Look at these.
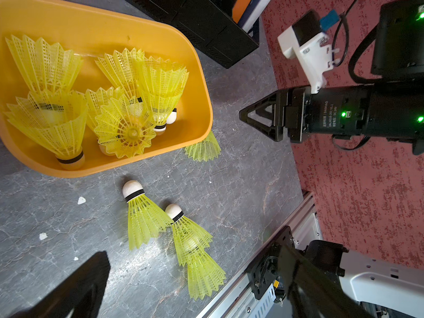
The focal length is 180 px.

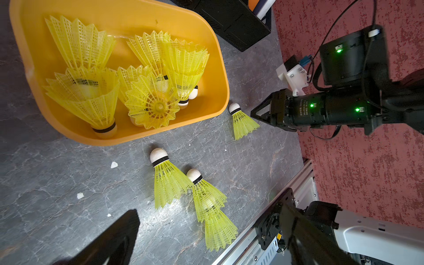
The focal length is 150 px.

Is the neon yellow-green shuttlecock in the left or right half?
left
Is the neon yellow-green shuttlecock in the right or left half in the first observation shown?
left
